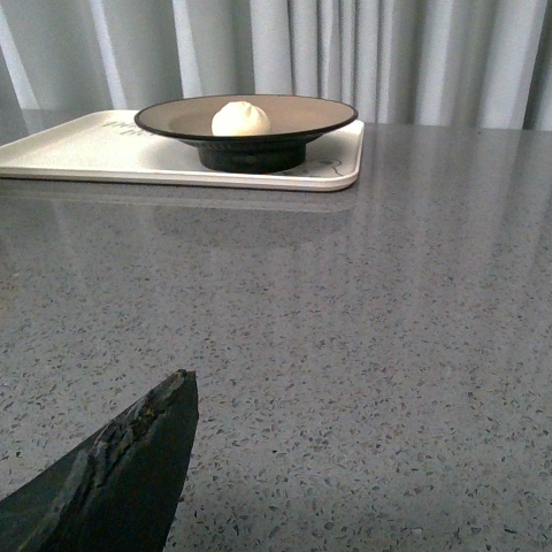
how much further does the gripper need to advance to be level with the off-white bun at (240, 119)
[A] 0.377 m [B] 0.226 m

[A] 0.377 m

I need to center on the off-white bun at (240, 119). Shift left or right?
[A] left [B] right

[A] left

